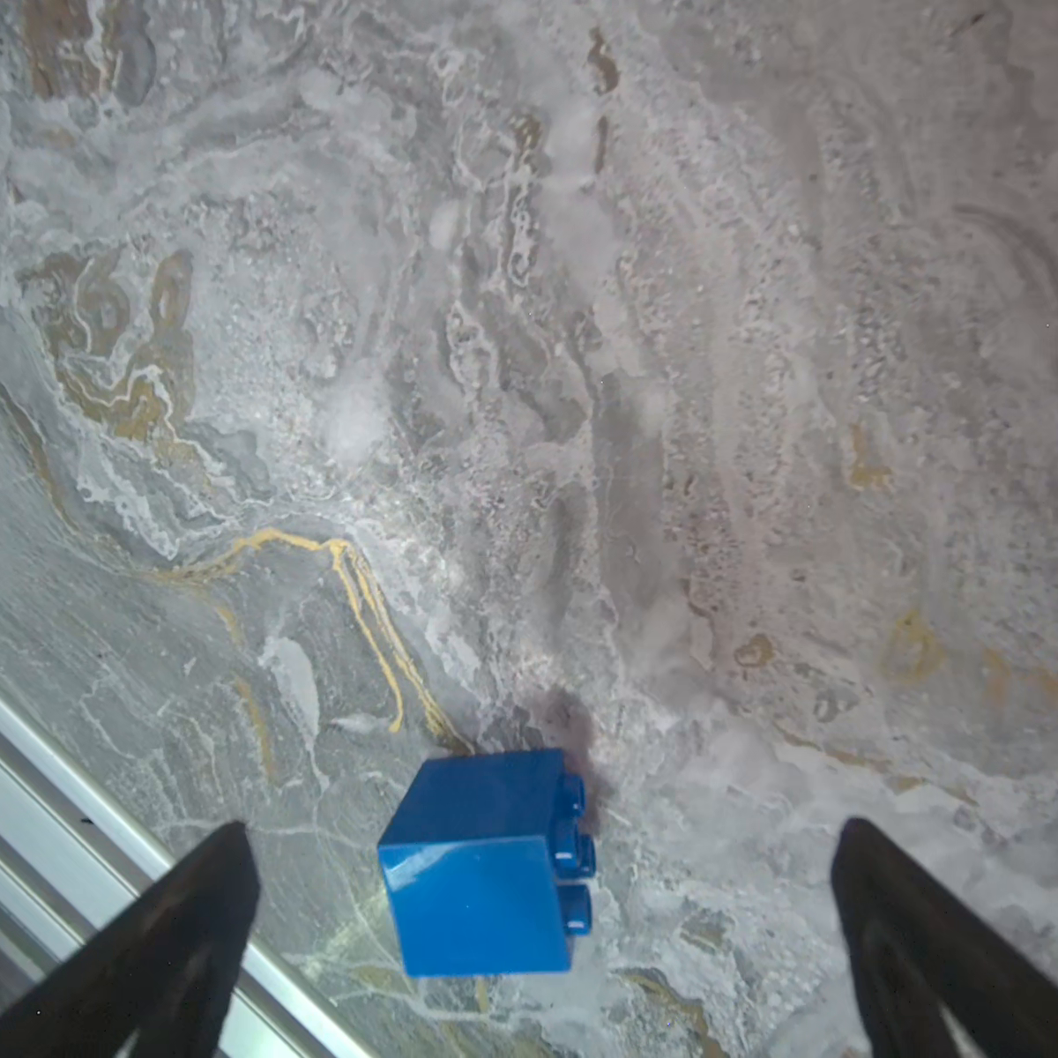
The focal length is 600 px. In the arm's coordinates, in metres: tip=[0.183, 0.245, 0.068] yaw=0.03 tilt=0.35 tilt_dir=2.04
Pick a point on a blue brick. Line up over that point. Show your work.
Blue brick: pixel (484, 850)
Spot straight below the gripper: (568, 692)
Offset right in the image ≈ -0.015 m
Offset up in the image ≈ -0.021 m
Image right, in the arm's axes = (cos(yaw), sin(yaw)) = (cos(0.03), sin(0.03)) = (1.000, 0.030)
Image up, in the arm's axes = (-sin(yaw), cos(yaw)) = (-0.030, 1.000)
Move = offset right * image right + offset up * image up = -0.015 * (1.000, 0.030) + (-0.021) * (-0.030, 1.000) = (-0.014, -0.021) m
Target = tip + move = (0.183, 0.245) + (-0.014, -0.021) = (0.169, 0.224) m
Distance to move = sqrt((-0.014)^2 + (-0.021)^2) = 0.025 m
Lined up already (within 0.02 m)? 0.025 >= 0.02, so no
